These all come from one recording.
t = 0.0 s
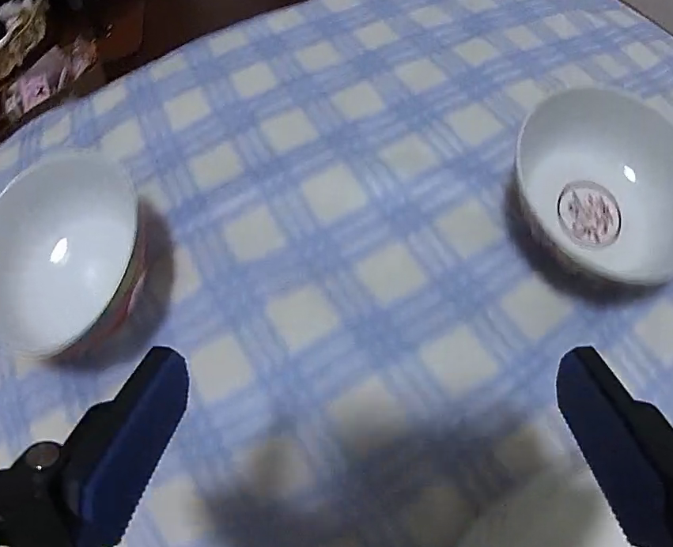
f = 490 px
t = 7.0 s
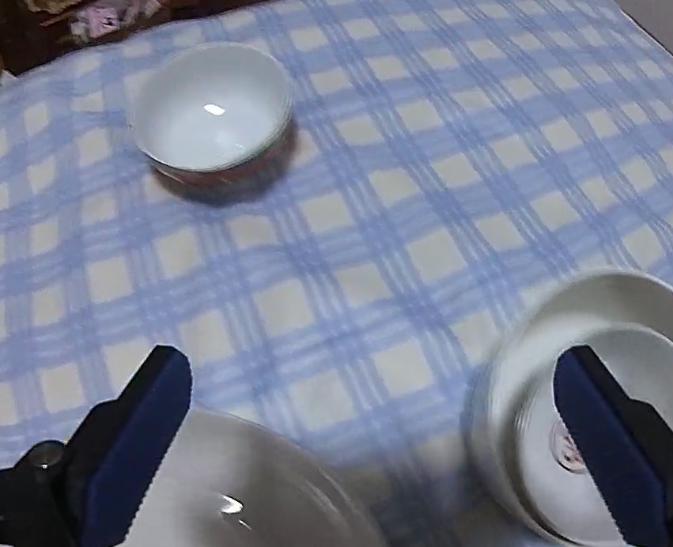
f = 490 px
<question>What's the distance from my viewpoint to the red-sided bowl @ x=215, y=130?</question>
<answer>Approximately 33.9 cm</answer>
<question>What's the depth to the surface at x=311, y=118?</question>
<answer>Approximately 34.6 cm</answer>
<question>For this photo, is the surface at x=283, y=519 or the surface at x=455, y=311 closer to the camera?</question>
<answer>The surface at x=283, y=519</answer>
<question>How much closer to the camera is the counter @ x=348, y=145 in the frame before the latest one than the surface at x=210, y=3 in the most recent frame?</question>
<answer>85.2 cm</answer>
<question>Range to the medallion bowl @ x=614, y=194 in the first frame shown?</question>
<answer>Approximately 24.6 cm</answer>
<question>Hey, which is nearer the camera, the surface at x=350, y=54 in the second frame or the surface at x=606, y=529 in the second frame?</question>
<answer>The surface at x=606, y=529 in the second frame</answer>
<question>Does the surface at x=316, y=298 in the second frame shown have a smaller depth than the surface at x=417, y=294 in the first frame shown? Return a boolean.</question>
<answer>False</answer>
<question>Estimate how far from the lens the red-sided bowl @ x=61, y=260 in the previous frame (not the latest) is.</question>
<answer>Approximately 25.1 cm</answer>
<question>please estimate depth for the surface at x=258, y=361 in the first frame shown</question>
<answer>Approximately 22.7 cm</answer>
